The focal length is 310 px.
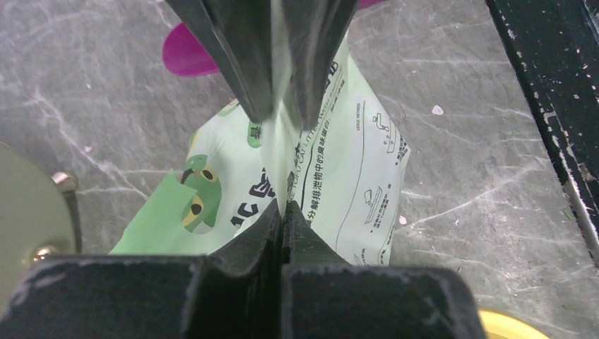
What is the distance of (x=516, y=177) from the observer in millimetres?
264

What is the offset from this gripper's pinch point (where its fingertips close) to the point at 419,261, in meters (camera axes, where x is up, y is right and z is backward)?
(-0.064, 0.116, -0.125)

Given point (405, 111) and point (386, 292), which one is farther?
point (405, 111)

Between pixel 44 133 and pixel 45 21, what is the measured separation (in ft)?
0.48

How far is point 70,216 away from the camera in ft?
1.07

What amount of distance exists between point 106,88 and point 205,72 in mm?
161

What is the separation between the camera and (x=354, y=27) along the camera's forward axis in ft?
1.00

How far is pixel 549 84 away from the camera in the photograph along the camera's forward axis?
10.40 inches

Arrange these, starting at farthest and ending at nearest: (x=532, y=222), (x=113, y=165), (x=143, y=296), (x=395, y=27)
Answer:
(x=113, y=165) → (x=395, y=27) → (x=532, y=222) → (x=143, y=296)

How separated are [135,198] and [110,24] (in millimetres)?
217

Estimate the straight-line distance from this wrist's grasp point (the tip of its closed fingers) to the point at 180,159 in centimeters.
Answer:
22.2

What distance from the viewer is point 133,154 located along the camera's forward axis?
34.5cm

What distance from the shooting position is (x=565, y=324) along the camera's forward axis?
0.814ft

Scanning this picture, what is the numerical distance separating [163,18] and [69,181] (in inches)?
8.57

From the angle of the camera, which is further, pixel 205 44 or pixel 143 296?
pixel 205 44

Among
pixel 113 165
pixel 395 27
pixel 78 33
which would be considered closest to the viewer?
pixel 395 27

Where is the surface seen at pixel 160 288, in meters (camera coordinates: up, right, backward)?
(-0.013, -0.015, -0.032)

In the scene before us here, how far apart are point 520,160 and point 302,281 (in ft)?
1.00

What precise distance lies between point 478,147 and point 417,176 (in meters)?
0.06

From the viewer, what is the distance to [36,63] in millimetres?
386

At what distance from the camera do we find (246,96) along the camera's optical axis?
0.375 ft

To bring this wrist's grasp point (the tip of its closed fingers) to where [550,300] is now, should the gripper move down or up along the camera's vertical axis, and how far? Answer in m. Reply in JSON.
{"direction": "down", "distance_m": 0.090}

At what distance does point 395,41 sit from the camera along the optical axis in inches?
11.64

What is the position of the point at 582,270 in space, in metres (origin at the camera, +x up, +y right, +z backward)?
(-0.081, 0.234, -0.249)

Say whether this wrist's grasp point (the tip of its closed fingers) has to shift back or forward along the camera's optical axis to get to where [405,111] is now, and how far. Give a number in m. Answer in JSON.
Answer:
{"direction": "forward", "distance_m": 0.139}

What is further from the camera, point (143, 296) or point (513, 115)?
point (513, 115)

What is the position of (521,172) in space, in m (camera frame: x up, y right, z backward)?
(-0.001, 0.195, -0.264)
